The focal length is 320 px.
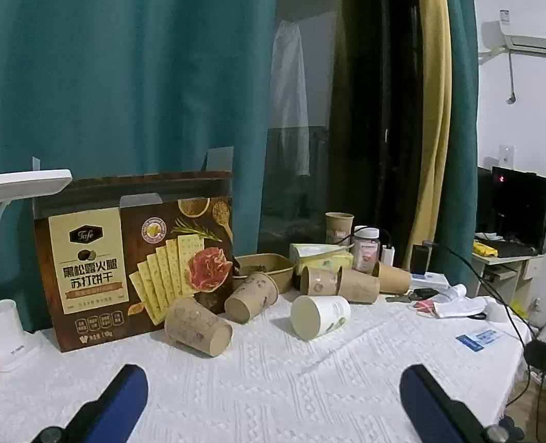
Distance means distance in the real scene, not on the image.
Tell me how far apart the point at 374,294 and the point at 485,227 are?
144.6 centimetres

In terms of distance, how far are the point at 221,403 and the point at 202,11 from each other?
2.201 ft

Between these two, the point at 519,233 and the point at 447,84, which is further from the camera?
the point at 519,233

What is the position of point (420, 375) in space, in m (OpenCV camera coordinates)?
(0.050, 0.050, 0.088)

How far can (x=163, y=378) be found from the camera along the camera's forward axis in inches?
14.28

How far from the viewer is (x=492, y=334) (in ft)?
1.576

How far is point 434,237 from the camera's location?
1168mm

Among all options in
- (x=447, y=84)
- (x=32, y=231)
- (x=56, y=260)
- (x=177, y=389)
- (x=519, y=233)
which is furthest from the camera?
(x=519, y=233)

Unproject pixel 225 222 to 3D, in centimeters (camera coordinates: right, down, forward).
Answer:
(-8.2, 0.1, 54.4)

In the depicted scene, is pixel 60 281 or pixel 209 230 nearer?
pixel 60 281

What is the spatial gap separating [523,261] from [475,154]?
2.600 feet

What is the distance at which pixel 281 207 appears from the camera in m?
1.548

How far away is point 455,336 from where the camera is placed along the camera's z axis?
48.3 centimetres

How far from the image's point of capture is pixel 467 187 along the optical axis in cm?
105.5

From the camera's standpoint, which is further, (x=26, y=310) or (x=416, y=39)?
(x=416, y=39)

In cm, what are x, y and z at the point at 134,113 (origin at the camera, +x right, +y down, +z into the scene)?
(-25.3, -20.9, 52.4)

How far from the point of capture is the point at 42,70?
38.1 cm

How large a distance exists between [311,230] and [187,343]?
113.3 centimetres

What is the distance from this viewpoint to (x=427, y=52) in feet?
3.278

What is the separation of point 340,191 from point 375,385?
1.115 metres

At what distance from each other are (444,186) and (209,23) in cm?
102.0

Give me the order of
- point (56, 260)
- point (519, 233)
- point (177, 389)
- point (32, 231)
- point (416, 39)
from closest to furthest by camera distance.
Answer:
1. point (177, 389)
2. point (56, 260)
3. point (32, 231)
4. point (416, 39)
5. point (519, 233)

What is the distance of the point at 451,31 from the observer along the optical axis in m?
1.004
